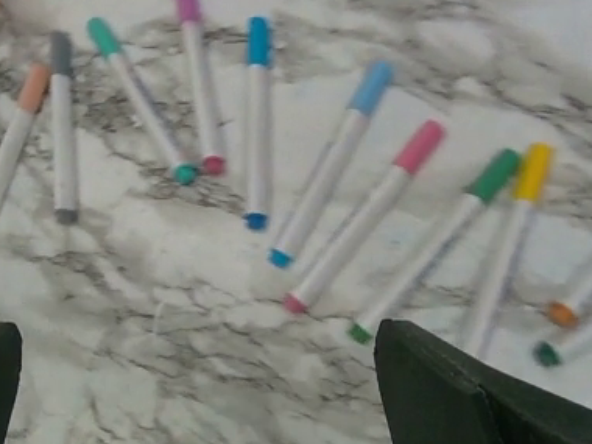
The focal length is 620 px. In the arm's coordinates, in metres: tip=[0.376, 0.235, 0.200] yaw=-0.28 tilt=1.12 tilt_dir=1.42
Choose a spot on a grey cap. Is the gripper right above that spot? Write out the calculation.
Grey cap: pixel (61, 52)
Going straight down, the gripper lands at: (293, 367)
Gap right in the image ≈ -0.137 m
Gap up in the image ≈ 0.196 m
Image right, in the arm's axes = (cos(yaw), sin(yaw)) = (cos(-0.28), sin(-0.28)) = (0.961, -0.276)
Image up, in the arm's axes = (-sin(yaw), cos(yaw)) = (0.276, 0.961)
Move = gap right × image right + gap up × image up = -0.137 × (0.961, -0.276) + 0.196 × (0.276, 0.961) = (-0.078, 0.226) m
Target = tip + move = (0.376, 0.235) + (-0.078, 0.226) = (0.298, 0.461) m
Length of the move = √((-0.078)² + 0.226²) = 0.239 m
Lined up (within 0.02 m)? 0.239 ≥ 0.02, so no
